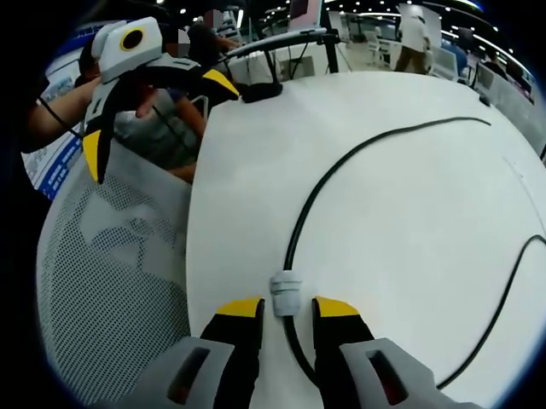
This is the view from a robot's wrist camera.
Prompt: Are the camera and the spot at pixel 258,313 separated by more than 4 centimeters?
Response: Yes

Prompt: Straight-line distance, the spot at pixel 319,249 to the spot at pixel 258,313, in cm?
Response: About 8 centimeters.

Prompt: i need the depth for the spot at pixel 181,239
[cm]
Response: About 21 centimeters.

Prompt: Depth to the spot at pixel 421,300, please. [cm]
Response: The spot at pixel 421,300 sits about 10 centimeters away.

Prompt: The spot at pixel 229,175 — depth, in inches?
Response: I'd say 9 inches.

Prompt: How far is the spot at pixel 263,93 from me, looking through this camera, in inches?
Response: Roughly 14 inches.

